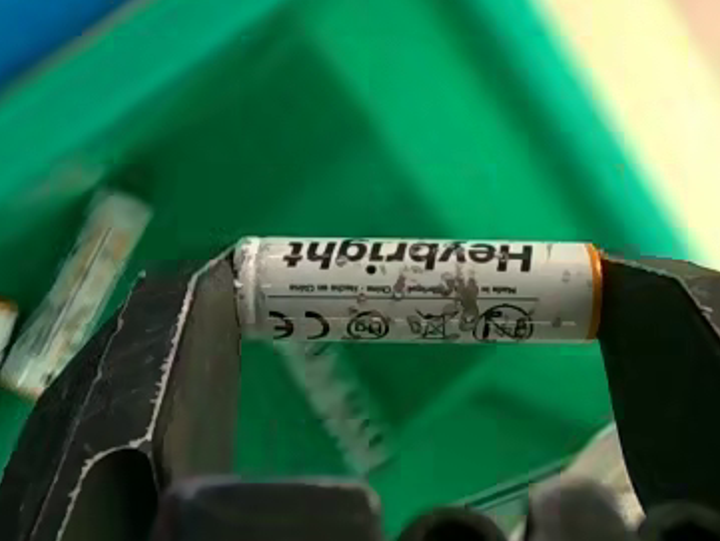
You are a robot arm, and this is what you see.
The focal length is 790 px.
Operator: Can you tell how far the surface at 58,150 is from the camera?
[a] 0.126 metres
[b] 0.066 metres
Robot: a
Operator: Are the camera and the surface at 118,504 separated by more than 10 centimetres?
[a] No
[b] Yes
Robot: a
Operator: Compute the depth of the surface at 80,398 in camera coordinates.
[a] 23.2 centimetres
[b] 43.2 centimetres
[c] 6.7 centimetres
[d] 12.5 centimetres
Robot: c
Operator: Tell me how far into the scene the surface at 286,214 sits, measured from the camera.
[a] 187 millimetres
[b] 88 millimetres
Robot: a
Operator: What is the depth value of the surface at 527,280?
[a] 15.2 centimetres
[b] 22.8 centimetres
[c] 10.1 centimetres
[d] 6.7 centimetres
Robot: c
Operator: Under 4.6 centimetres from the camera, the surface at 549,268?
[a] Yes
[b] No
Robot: b
